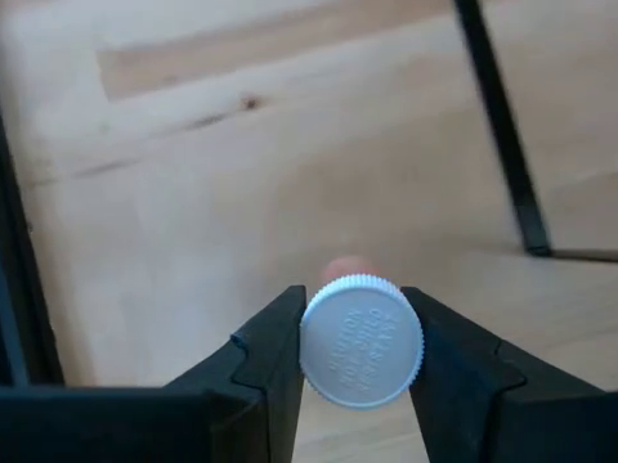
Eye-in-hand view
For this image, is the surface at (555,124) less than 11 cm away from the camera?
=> no
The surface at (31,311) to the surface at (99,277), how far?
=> 3.2 cm
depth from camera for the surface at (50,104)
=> 20.1 cm
